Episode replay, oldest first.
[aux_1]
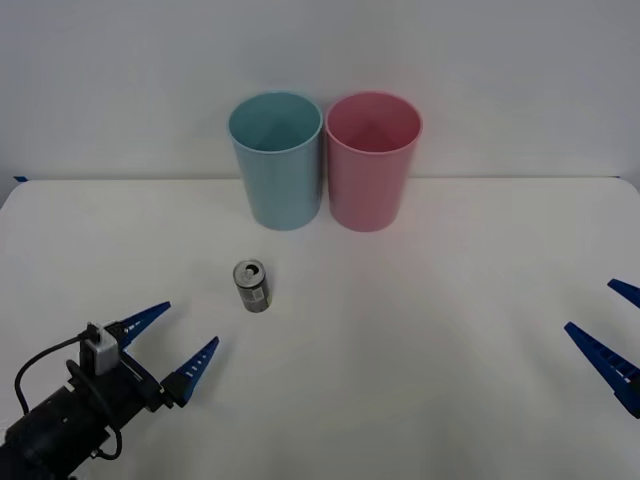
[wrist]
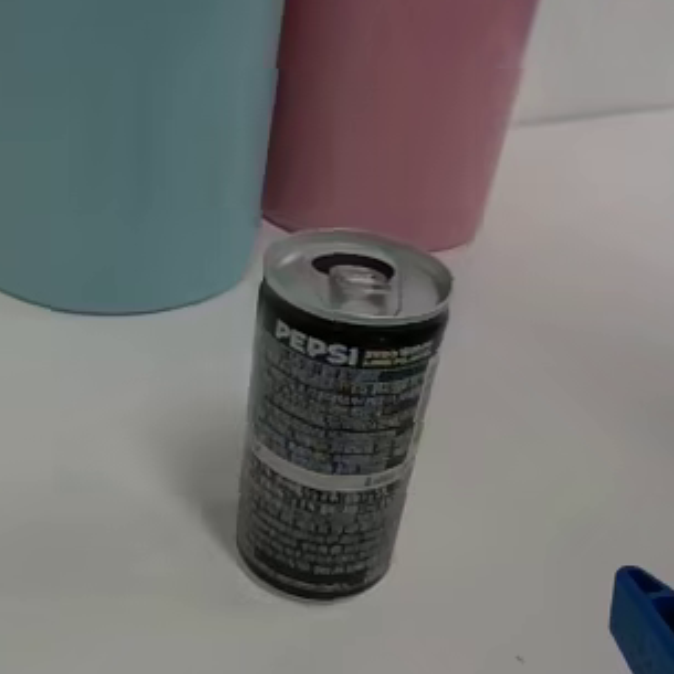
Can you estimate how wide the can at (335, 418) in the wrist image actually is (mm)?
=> 50
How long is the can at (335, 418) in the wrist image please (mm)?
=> 112
